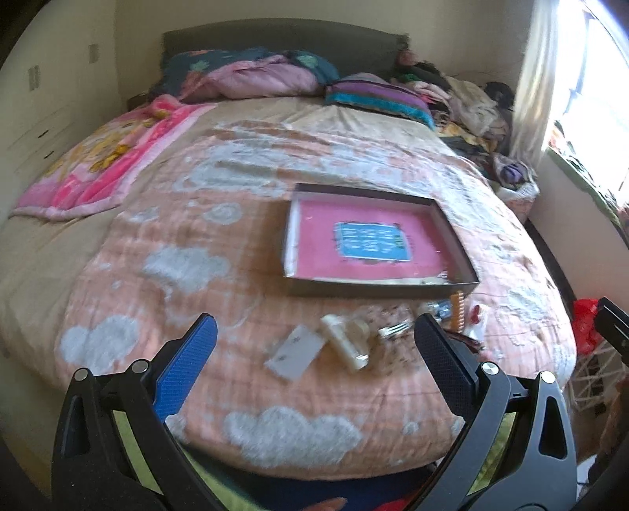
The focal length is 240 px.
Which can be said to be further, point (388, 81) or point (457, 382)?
point (388, 81)

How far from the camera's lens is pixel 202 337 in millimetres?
94

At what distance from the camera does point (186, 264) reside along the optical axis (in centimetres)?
33.4

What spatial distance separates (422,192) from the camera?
564mm

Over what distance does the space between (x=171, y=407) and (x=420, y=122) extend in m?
1.47

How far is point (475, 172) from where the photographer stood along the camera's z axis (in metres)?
0.73

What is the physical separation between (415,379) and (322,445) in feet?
0.46

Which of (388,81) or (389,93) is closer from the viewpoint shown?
(389,93)

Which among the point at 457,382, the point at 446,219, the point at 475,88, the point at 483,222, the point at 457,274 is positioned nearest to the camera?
the point at 457,382

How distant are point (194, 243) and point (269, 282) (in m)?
0.15

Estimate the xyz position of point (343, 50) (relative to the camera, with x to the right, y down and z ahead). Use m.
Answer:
(0.243, -1.634, 1.469)

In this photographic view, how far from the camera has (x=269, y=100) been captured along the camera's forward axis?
112.2 cm

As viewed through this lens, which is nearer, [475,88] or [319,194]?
[319,194]

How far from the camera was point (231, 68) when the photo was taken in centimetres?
95.3

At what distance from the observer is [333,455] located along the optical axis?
8.08 inches

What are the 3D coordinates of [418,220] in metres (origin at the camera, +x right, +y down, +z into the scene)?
(0.218, -0.062, 0.469)

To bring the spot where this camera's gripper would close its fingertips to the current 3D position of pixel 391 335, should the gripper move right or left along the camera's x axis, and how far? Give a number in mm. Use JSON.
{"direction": "right", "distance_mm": 90}

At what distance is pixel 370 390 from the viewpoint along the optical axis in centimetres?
24.4

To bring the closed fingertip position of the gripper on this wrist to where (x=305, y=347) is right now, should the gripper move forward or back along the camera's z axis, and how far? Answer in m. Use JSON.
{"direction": "forward", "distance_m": 0.136}

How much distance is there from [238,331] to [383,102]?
4.174 ft

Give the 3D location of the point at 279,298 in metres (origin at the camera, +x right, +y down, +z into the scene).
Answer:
(-0.046, 0.063, 0.316)

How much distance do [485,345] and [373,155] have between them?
23.39 inches

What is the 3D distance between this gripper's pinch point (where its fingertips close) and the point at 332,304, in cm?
19.4

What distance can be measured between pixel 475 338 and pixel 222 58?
1525 millimetres

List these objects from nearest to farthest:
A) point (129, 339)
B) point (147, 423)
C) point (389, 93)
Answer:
point (147, 423) → point (129, 339) → point (389, 93)

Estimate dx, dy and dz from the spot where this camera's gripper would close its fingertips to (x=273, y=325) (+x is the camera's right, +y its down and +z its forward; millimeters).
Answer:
(-50, 58, 158)

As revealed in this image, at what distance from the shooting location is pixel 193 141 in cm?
66.7
